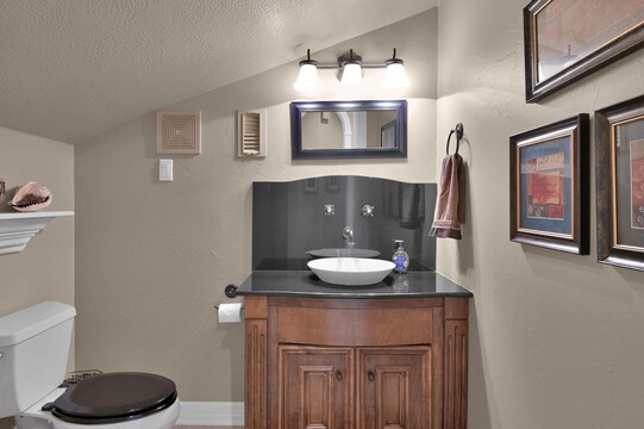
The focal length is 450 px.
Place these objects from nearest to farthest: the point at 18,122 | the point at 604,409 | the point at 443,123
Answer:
1. the point at 604,409
2. the point at 18,122
3. the point at 443,123

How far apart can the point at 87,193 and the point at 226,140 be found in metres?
0.84

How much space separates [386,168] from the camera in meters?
2.51

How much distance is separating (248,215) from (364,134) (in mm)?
798

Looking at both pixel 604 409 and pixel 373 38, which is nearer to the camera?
pixel 604 409

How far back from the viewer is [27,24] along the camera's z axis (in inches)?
55.7

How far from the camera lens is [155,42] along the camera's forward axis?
1812 mm

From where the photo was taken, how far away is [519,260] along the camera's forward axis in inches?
59.3

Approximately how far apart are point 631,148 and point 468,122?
1.04 meters

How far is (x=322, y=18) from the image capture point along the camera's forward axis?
7.07ft

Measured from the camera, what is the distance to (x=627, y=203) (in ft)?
3.26

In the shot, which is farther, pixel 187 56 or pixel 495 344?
pixel 187 56

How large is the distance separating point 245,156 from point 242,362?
3.80 ft

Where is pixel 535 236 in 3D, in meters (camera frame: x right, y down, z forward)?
(0.65, 0.07, 1.38)

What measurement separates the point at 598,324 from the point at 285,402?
1330 mm

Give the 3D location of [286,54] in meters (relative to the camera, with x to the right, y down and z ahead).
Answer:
(-0.19, -0.86, 2.39)

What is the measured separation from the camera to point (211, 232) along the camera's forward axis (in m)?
2.51

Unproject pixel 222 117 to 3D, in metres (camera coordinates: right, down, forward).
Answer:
(-0.56, -0.55, 2.50)

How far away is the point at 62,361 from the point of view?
2.02 meters

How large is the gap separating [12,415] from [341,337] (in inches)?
53.0

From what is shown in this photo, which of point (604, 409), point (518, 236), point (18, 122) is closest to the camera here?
point (604, 409)

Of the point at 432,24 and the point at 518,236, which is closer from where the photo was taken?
the point at 518,236

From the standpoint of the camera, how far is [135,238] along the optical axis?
251 centimetres
